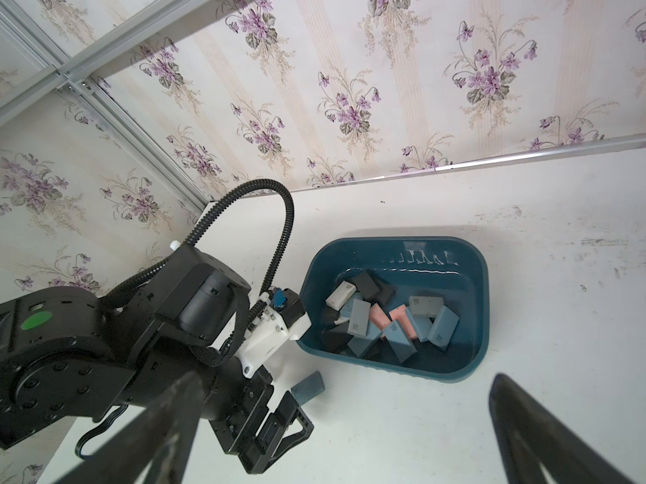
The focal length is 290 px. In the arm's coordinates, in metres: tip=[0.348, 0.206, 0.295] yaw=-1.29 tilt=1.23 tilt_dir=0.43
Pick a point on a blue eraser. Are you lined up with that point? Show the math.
Blue eraser: at (446, 319)
Going straight down, the gripper lands at: (453, 468)
Error right in the picture ≈ 0.029 m (as if seen from straight overhead; perspective puts the point's pixel left of the landing spot)
Error up in the picture ≈ 0.136 m
Picture right, in the arm's axes = (cos(yaw), sin(yaw)) = (cos(-1.29), sin(-1.29)) = (0.277, -0.961)
Picture up, in the arm's axes = (-sin(yaw), cos(yaw)) = (0.961, 0.277)
Move = error right × picture right + error up × picture up = 0.029 × (0.277, -0.961) + 0.136 × (0.961, 0.277) = (0.139, 0.010) m
Goal = tip + move = (0.348, 0.206) + (0.139, 0.010) = (0.487, 0.216) m
Length of the move = √(0.139² + 0.010²) = 0.139 m
Lined up (within 0.02 m)? 0.139 ≥ 0.02, so no
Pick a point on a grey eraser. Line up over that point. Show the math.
Grey eraser: at (358, 321)
Going straight down, the gripper lands at: (453, 468)
Error right in the picture ≈ -0.082 m
Error up in the picture ≈ 0.146 m
Picture right, in the arm's axes = (cos(yaw), sin(yaw)) = (cos(-1.29), sin(-1.29)) = (0.277, -0.961)
Picture up, in the arm's axes = (-sin(yaw), cos(yaw)) = (0.961, 0.277)
Move = error right × picture right + error up × picture up = -0.082 × (0.277, -0.961) + 0.146 × (0.961, 0.277) = (0.118, 0.119) m
Goal = tip + move = (0.348, 0.206) + (0.118, 0.119) = (0.466, 0.325) m
Length of the move = √(0.118² + 0.119²) = 0.168 m
Lined up already (within 0.02 m)? 0.168 ≥ 0.02, so no
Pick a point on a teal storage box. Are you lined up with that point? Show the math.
Teal storage box: at (427, 266)
Going straight down, the gripper lands at: (453, 468)
Error right in the picture ≈ 0.020 m (as if seen from straight overhead; perspective puts the point's pixel left of the landing spot)
Error up in the picture ≈ 0.216 m
Picture right, in the arm's axes = (cos(yaw), sin(yaw)) = (cos(-1.29), sin(-1.29)) = (0.277, -0.961)
Picture up, in the arm's axes = (-sin(yaw), cos(yaw)) = (0.961, 0.277)
Move = error right × picture right + error up × picture up = 0.020 × (0.277, -0.961) + 0.216 × (0.961, 0.277) = (0.213, 0.041) m
Goal = tip + move = (0.348, 0.206) + (0.213, 0.041) = (0.561, 0.247) m
Length of the move = √(0.213² + 0.041²) = 0.217 m
Lined up (within 0.02 m)? 0.217 ≥ 0.02, so no
